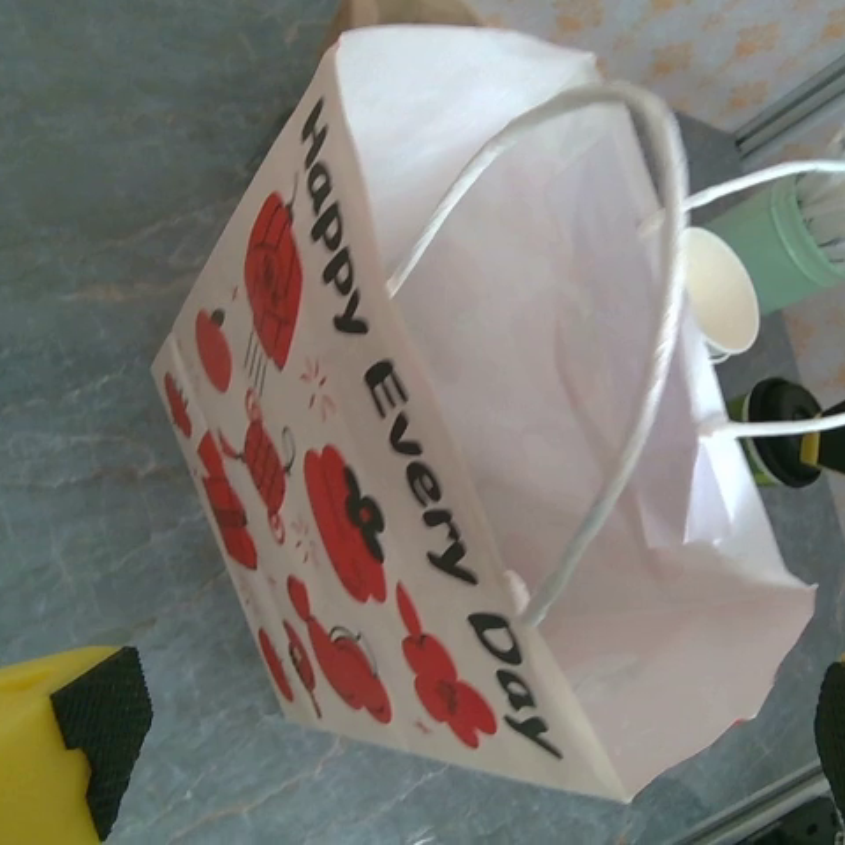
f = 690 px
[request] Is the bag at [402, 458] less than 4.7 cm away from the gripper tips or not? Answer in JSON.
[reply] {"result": false}
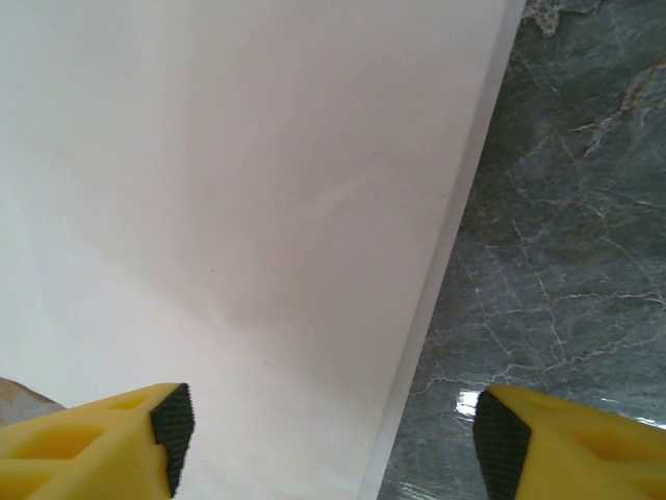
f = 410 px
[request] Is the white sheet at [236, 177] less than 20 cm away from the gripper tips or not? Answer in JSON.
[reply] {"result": true}
